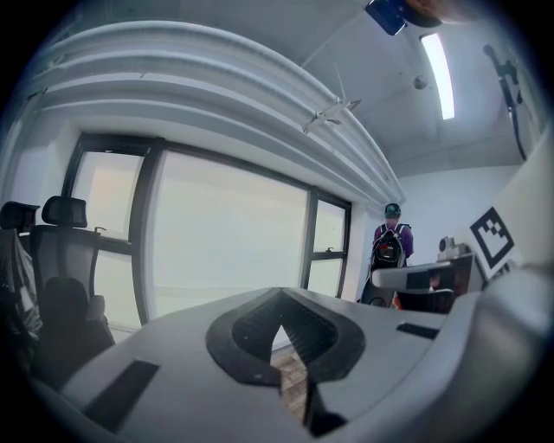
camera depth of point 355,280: 181.8 cm.
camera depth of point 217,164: 109.4 cm.
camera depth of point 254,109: 79.6 cm.
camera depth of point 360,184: 180.1 cm.
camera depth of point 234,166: 116.3 cm.
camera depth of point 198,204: 101.6 cm.
